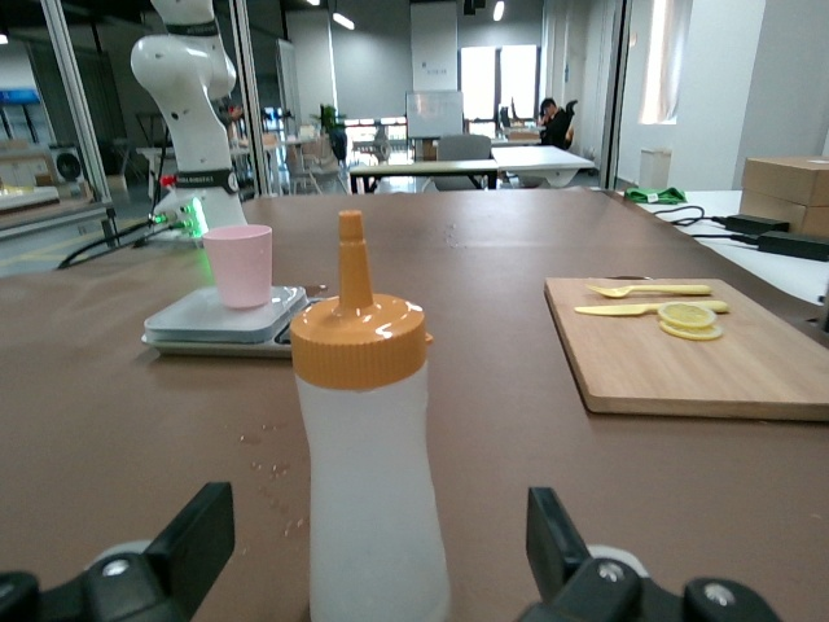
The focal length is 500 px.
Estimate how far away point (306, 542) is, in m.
0.298
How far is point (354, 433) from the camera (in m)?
0.190
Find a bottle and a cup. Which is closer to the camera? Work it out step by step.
Bottle: at (358, 344), depth ≈ 17.6 cm
Cup: at (240, 249), depth ≈ 53.2 cm
Compare the depths: 17.6 < 53.2
Closer to the camera: bottle
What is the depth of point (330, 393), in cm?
18.5
